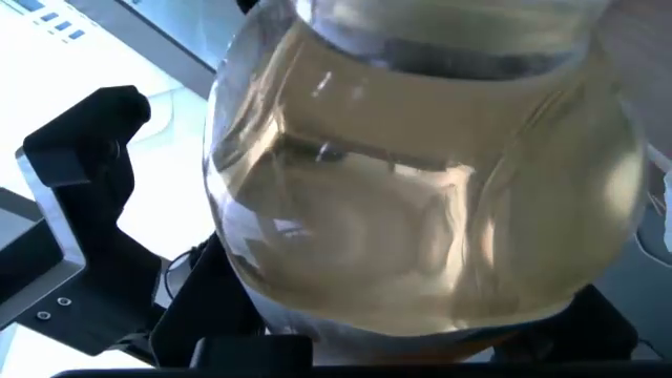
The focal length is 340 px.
Compare the depth of the spot at (89, 159) and the spot at (18, 256); which is closer to the camera?
Answer: The nearer to the camera, of the spot at (89, 159) and the spot at (18, 256), is the spot at (89, 159).
From this vantage point, how far off is the spot at (65, 274)? Answer in meters.
Answer: The distance from the camera to the spot at (65, 274) is 0.207 meters.
Estimate, in the real 3D scene, the distance from the spot at (125, 288) to the spot at (65, 274). Answer in meters.
Answer: Measured in 3D, the distance from the spot at (125, 288) to the spot at (65, 274) is 0.035 meters.
how far away is the spot at (62, 307) from the camera in this shot
Answer in meters.
Answer: The scene depth at the spot at (62, 307) is 0.221 meters.
does the camera sit more than 0.2 meters from the spot at (102, 332)
Answer: yes
